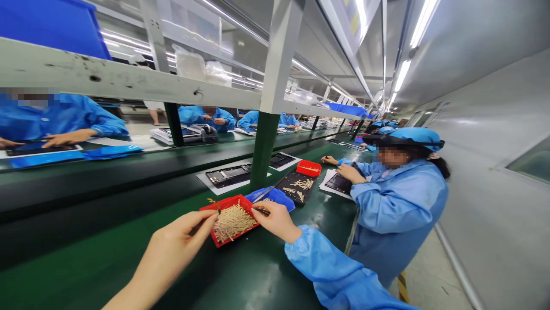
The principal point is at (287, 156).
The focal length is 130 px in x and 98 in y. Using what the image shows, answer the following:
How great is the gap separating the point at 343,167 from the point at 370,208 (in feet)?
0.78

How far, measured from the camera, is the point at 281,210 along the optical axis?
0.33 metres

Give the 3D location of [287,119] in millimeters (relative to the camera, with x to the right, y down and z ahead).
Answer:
(-5, -832, 2289)

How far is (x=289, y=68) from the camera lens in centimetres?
30.3

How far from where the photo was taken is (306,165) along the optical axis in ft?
2.59

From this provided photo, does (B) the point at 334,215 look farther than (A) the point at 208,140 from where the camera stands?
No

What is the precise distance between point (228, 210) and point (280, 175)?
31.5cm

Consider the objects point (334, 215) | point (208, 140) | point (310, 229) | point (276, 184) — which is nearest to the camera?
point (310, 229)

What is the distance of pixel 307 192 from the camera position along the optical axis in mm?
580

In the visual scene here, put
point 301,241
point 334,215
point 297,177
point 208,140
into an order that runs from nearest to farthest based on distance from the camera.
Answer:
point 301,241 → point 334,215 → point 297,177 → point 208,140

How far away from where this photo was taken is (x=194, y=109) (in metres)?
1.12

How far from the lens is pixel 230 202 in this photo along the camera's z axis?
0.43 m

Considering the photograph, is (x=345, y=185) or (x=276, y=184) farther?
(x=345, y=185)

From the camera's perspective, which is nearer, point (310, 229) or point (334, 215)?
point (310, 229)

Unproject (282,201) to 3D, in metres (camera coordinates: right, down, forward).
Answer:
(-0.018, 0.209, 0.472)

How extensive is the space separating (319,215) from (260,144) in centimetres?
38.4

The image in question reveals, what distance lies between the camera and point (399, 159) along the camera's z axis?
0.58 m

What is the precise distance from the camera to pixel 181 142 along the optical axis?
0.82m

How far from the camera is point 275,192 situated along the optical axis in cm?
50.4

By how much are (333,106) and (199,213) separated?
2022 millimetres

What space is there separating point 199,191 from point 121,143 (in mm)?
764

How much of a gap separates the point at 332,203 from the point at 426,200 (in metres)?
0.29

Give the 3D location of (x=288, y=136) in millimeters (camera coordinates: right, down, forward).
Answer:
(15, -344, 1762)
